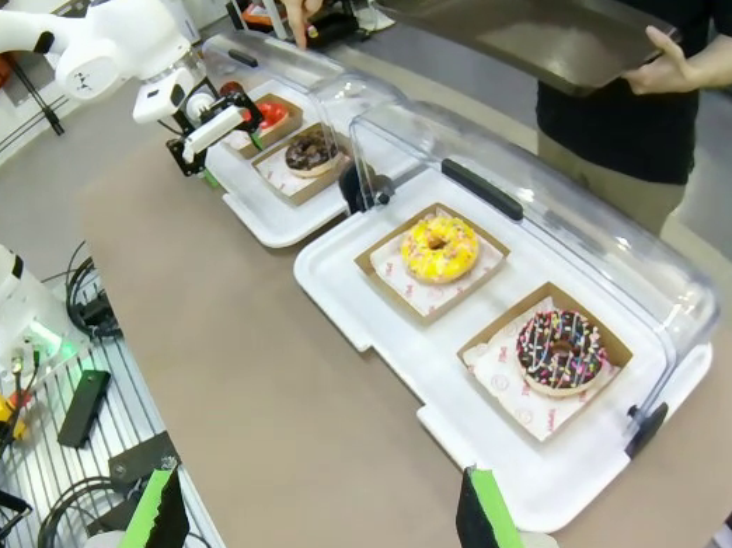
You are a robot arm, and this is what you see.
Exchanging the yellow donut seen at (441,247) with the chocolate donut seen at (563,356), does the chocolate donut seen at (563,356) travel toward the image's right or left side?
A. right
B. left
B. left
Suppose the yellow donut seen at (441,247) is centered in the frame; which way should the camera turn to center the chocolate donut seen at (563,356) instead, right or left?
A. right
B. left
A. right
